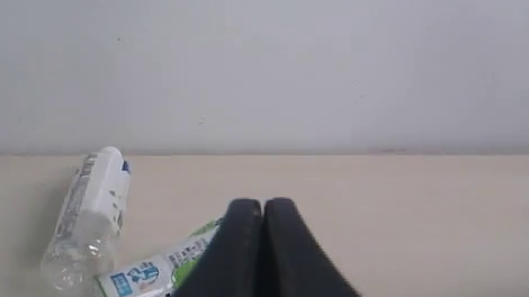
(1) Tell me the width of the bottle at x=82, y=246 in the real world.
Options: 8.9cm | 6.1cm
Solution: 6.1cm
